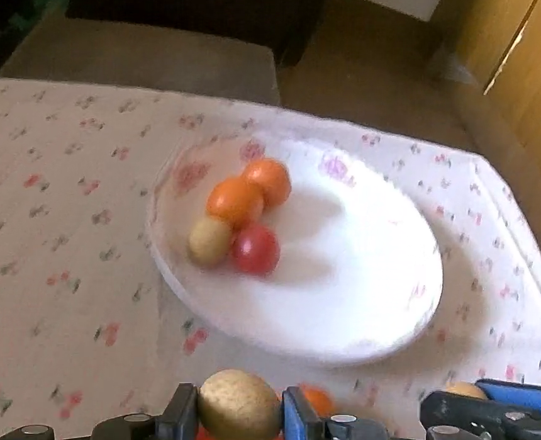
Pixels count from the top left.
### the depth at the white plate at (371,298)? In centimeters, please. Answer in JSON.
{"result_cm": 29.1}

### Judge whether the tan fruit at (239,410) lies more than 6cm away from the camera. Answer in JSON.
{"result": true}

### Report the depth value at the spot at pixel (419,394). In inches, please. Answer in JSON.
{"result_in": 10.2}

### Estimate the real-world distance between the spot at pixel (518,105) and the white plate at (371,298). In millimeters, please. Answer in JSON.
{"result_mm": 920}

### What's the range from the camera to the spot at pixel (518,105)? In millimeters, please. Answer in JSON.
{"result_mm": 976}

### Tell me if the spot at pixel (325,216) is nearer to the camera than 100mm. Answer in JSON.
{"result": false}

